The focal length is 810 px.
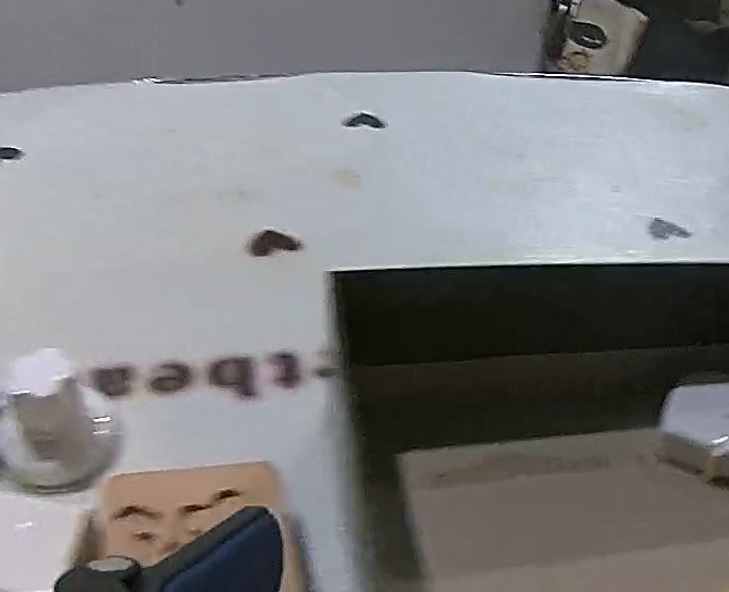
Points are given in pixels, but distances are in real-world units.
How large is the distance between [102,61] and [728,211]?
95.4 centimetres

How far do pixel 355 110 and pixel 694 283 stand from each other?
33.1cm

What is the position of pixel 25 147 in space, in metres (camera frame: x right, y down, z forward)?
(-0.236, -0.100, 0.518)

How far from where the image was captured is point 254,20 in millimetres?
1151

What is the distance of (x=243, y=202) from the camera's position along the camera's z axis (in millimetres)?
466

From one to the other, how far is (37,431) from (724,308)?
28.0 centimetres

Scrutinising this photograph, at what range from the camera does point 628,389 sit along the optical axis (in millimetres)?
331

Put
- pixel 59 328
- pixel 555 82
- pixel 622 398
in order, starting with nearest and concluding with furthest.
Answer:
pixel 622 398
pixel 59 328
pixel 555 82

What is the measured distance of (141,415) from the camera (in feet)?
1.06

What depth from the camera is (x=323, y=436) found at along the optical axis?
0.32 m

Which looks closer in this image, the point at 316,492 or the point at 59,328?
the point at 316,492

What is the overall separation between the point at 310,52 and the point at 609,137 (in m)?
0.72

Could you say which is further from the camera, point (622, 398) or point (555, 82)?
point (555, 82)

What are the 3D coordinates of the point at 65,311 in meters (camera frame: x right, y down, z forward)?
(-0.146, 0.006, 0.376)

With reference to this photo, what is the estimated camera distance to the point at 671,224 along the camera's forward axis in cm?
47.1

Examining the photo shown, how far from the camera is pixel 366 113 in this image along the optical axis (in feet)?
1.89

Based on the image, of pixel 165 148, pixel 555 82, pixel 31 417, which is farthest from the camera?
pixel 555 82

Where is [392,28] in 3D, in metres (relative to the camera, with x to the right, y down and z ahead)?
(0.031, -0.405, 1.193)

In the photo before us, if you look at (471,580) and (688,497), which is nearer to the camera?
(471,580)

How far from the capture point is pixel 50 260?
410mm

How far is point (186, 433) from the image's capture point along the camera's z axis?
31.6 centimetres

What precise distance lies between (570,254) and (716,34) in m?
0.92

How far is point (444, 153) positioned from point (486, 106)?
0.10 meters
